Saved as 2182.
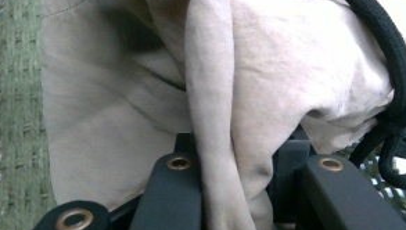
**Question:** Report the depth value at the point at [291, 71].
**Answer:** 83 millimetres

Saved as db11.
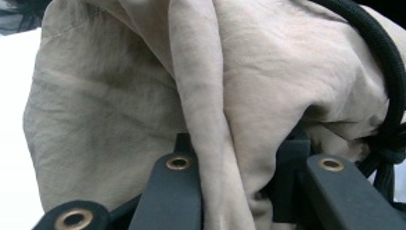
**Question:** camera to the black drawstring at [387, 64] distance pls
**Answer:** 97 millimetres

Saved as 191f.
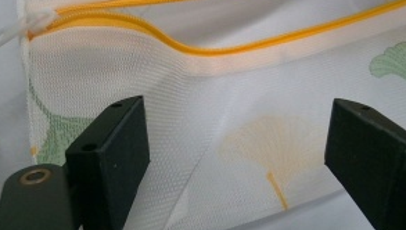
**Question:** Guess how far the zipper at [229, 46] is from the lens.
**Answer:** 155 millimetres

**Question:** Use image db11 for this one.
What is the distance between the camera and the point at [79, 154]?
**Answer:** 118 millimetres

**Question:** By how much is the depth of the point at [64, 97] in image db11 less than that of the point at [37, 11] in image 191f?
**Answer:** 28 millimetres

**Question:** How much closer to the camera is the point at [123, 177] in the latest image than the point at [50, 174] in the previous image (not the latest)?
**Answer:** 36 millimetres

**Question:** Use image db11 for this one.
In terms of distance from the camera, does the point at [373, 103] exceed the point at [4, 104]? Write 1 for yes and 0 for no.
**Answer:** 0

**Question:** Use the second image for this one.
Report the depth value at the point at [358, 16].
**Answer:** 97 millimetres

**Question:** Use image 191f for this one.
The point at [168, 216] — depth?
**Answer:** 116 millimetres

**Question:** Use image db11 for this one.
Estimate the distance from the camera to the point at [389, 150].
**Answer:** 108 millimetres

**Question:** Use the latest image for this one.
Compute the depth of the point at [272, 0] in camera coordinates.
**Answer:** 173 millimetres

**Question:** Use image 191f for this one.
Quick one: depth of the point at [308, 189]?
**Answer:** 127 millimetres

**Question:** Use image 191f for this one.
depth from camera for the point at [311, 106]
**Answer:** 145 millimetres

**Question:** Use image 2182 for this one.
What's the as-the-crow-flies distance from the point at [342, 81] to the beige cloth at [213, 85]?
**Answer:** 41 millimetres

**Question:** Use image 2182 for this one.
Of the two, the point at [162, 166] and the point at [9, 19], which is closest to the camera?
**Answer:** The point at [162, 166]

